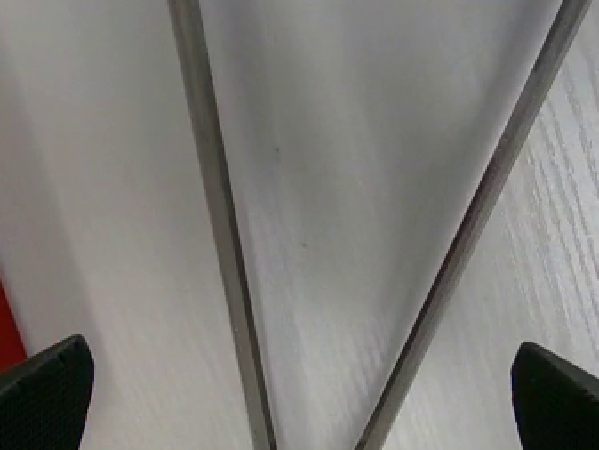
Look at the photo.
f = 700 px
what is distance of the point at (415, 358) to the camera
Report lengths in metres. 0.216 metres.
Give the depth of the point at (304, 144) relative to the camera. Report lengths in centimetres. 20.6 centimetres.
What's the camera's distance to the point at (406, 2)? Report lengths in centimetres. 19.4 centimetres.
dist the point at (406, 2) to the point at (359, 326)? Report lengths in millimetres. 96 millimetres.
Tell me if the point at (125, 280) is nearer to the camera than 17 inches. Yes.
